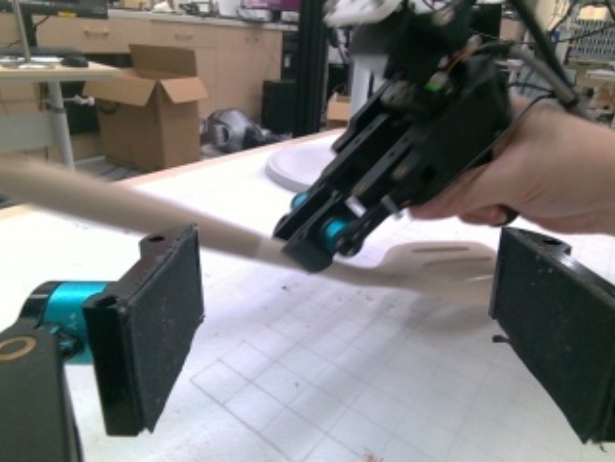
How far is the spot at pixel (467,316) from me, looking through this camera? 0.9ft.
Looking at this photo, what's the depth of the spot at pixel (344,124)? 9.1ft.
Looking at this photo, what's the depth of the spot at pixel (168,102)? 7.1ft.
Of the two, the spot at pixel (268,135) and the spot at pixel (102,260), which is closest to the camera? The spot at pixel (102,260).
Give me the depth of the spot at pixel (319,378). 0.7ft.
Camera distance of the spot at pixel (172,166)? 7.6ft.
